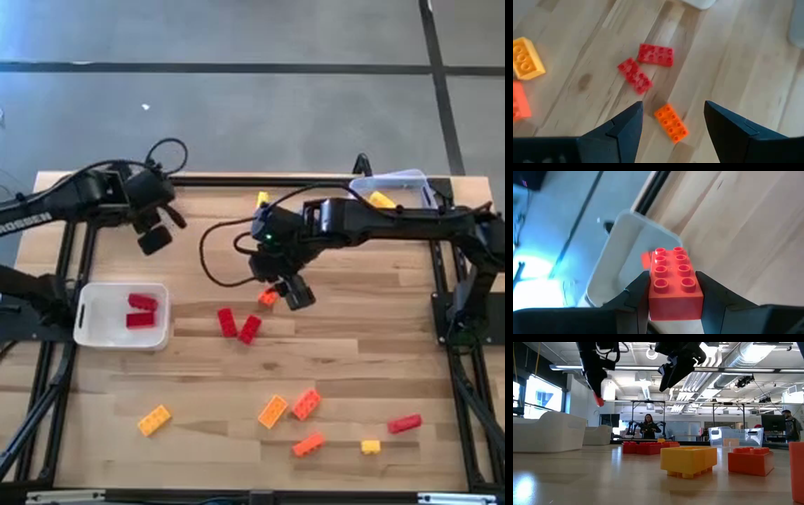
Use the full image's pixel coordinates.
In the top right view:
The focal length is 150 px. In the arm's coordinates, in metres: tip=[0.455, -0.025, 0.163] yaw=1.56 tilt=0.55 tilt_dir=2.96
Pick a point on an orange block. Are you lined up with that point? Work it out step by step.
Orange block: at (671, 122)
Going straight down, the gripper lands at: (657, 108)
Error right in the picture: about 0.022 m
Error up in the picture: about -0.024 m
Picture right, in the arm's axes = (cos(yaw), sin(yaw)) = (cos(1.56), sin(1.56)) = (0.011, 1.000)
Picture up, in the arm's axes = (-sin(yaw), cos(yaw)) = (-1.000, 0.011)
Move = error right * picture right + error up * picture up = 0.022 * (0.011, 1.000) + (-0.024) * (-1.000, 0.011) = (0.024, 0.022) m
Goal = tip + move = (0.455, -0.025) + (0.024, 0.022) = (0.479, -0.003) m
Distance to move = sqrt(0.024^2 + 0.022^2) = 0.033 m
Lined up (within 0.02 m)? 0.033 >= 0.02, so no
